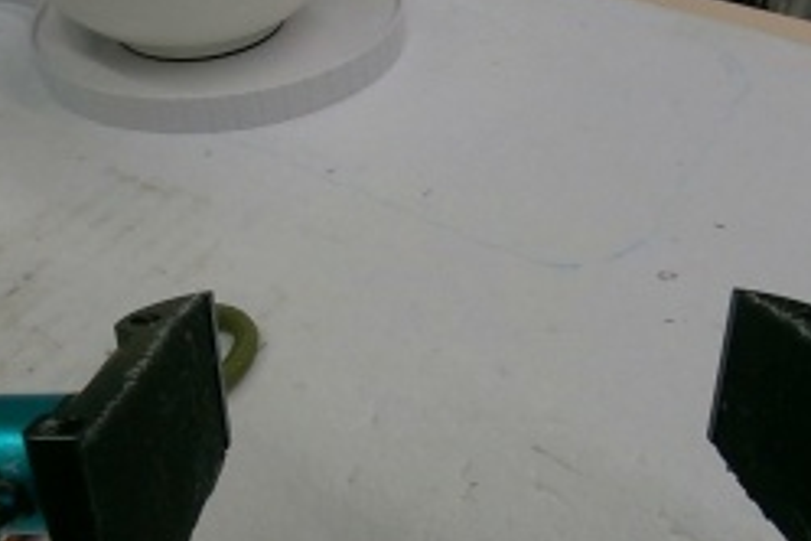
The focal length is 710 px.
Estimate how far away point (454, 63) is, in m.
0.314
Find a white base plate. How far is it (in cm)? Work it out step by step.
Position in the image: (333, 47)
Opposite edges: (46, 76), (400, 48)
Size in pixels = sqrt((400 - 46)^2 + (76 - 48)^2) = 355 px
Real size ≈ 14.8 cm
Distance from the camera = focal length * real size / size in pixels = 710 * 14.8 / 355 = 29.6 cm
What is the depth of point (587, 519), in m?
0.170
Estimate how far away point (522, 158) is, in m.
0.266
